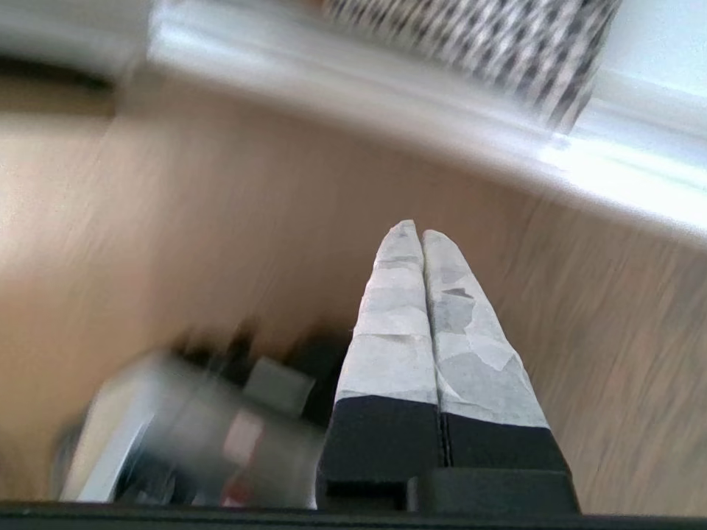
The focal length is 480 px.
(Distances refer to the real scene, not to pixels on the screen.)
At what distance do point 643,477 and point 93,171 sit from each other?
35.96 inches

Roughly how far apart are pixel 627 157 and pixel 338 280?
38.3 centimetres

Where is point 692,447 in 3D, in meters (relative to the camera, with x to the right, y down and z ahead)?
(0.402, 0.217, 0.539)

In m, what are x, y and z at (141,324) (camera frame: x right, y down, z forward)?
(-0.374, 0.106, 0.855)

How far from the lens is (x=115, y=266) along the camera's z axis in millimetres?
828

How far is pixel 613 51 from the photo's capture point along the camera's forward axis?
0.41 meters

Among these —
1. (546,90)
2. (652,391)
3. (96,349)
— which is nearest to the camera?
(546,90)

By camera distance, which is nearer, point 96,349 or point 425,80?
point 425,80

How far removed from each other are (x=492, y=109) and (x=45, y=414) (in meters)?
1.11

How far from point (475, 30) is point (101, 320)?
821mm

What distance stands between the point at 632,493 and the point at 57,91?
3.014 ft

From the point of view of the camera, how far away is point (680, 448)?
54.5 centimetres

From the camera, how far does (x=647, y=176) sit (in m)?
0.43

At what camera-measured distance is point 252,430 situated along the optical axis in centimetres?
45.4

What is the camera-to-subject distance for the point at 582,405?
578 mm

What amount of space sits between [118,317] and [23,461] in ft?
1.87

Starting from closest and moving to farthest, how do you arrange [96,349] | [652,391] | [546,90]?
[546,90] < [652,391] < [96,349]

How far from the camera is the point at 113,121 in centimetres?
74.3

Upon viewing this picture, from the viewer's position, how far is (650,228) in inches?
19.86

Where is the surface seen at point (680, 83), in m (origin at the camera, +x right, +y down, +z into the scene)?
(0.286, -0.159, 0.399)

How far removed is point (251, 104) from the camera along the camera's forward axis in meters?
0.65

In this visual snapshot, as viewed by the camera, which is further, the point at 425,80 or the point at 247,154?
the point at 247,154
